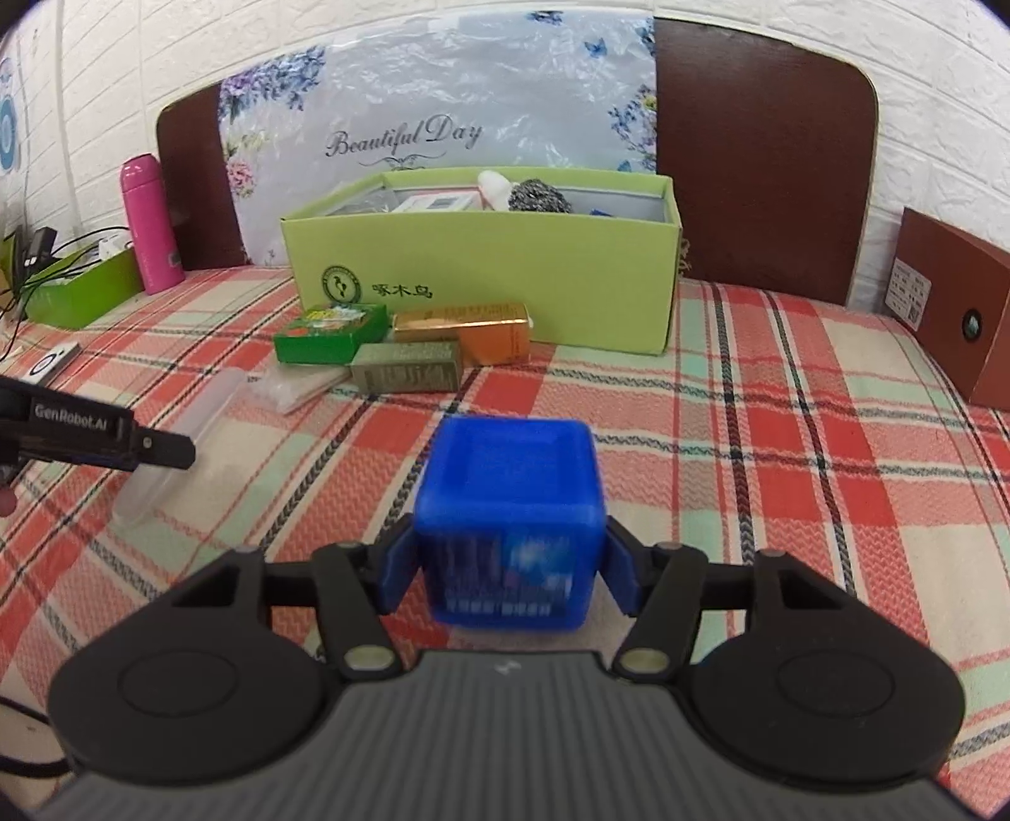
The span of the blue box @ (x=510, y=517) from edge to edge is 4.6 cm.
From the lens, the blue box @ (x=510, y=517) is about 10.9 cm away.
